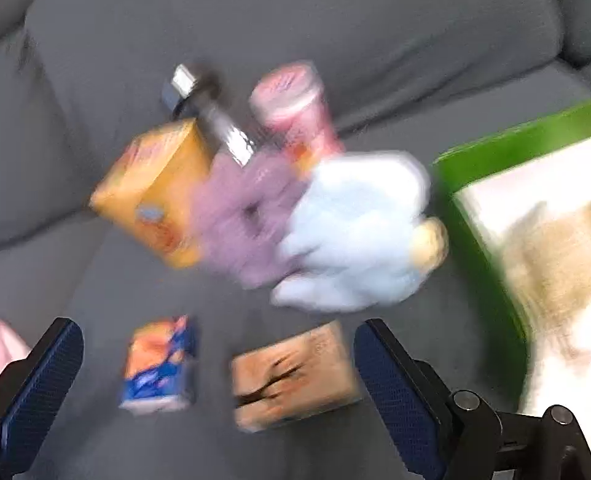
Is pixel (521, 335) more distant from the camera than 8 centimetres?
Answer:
Yes.
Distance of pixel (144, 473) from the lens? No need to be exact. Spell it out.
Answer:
Twenty-three centimetres.
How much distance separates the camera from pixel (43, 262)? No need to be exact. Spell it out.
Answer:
Forty-eight centimetres.
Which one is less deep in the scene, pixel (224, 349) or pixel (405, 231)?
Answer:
Pixel (405, 231).
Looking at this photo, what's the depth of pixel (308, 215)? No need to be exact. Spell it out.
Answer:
Twenty-four centimetres.
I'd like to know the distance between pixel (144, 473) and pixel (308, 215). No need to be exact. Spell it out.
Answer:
Twenty-two centimetres.
